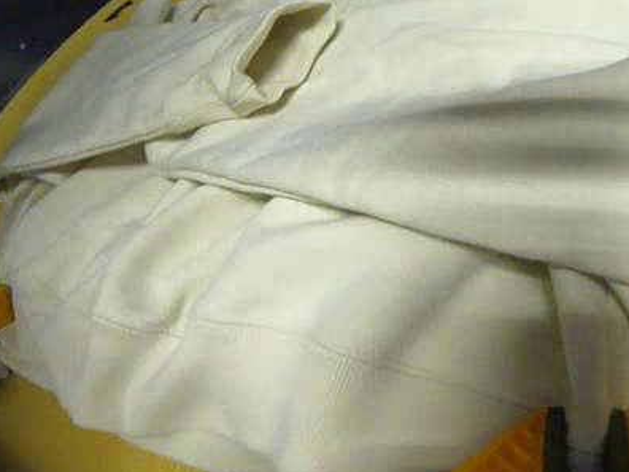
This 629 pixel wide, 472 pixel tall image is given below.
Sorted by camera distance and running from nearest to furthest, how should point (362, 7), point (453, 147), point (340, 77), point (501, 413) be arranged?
point (501, 413) → point (453, 147) → point (340, 77) → point (362, 7)

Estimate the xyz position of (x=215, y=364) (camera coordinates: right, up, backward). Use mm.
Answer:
(-38, -48, -170)

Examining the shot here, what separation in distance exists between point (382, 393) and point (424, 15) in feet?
0.704

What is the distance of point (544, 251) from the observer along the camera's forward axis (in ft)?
0.441

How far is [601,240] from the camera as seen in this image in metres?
0.126

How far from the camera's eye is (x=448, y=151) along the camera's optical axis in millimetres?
154

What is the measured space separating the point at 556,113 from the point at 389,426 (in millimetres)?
118

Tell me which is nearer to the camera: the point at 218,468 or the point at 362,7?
the point at 218,468

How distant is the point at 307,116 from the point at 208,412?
0.478ft

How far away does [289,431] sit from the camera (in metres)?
0.145

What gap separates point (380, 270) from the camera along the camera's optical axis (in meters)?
0.156

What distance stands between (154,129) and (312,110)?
10.0 cm

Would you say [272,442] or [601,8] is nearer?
[272,442]

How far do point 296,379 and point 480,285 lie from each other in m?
0.065

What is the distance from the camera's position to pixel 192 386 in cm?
17.2

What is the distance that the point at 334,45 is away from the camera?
0.870 feet

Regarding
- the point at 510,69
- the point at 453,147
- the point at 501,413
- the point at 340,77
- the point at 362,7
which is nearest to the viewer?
the point at 501,413

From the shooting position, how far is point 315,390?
0.146 m

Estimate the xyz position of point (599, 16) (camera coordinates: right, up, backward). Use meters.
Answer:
(0.128, 0.124, -0.197)

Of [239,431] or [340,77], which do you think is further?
[340,77]

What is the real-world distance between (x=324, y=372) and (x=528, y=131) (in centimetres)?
10.3

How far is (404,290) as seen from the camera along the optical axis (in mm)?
150

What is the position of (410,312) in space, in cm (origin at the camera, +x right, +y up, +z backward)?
(2.7, -2.5, -14.6)
